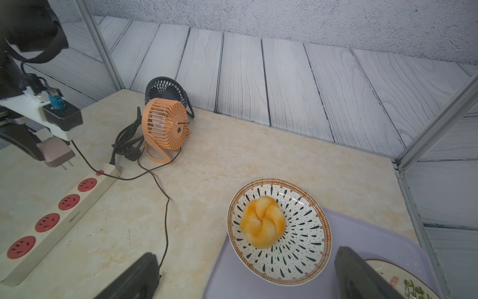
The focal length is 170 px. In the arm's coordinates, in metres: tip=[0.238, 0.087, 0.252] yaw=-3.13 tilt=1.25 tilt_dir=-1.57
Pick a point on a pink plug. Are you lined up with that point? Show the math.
Pink plug: at (55, 154)
Spot straight below the gripper: below the image
Offset right in the image ≈ -0.351 m
Offset up in the image ≈ 0.200 m
Image right, in the arm's axes = (cos(yaw), sin(yaw)) = (cos(-3.13), sin(-3.13)) = (-1.000, -0.012)
Image up, in the arm's axes = (-sin(yaw), cos(yaw)) = (0.012, -1.000)
Move = offset right · image right + offset up · image up = -0.351 · (-1.000, -0.012) + 0.200 · (0.012, -1.000) = (0.353, -0.196) m
New position = tip + move = (0.238, 0.087) + (0.353, -0.196) = (0.591, -0.109) m
Distance to move = √(0.353² + (-0.196)²) = 0.404 m
Lined up (within 0.02 m)? 0.404 ≥ 0.02, so no
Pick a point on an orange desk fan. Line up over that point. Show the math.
Orange desk fan: at (165, 126)
Spot straight below the gripper: below the image
Offset right in the image ≈ -0.180 m
Offset up in the image ≈ 0.316 m
Image right, in the arm's axes = (cos(yaw), sin(yaw)) = (cos(-3.13), sin(-3.13)) = (-1.000, -0.012)
Image up, in the arm's axes = (-sin(yaw), cos(yaw)) = (0.012, -1.000)
Move = offset right · image right + offset up · image up = -0.180 · (-1.000, -0.012) + 0.316 · (0.012, -1.000) = (0.184, -0.314) m
New position = tip + move = (0.238, 0.087) + (0.184, -0.314) = (0.422, -0.227) m
Distance to move = √(0.184² + (-0.314)²) = 0.364 m
Lined up already (within 0.02 m)? 0.364 ≥ 0.02, so no
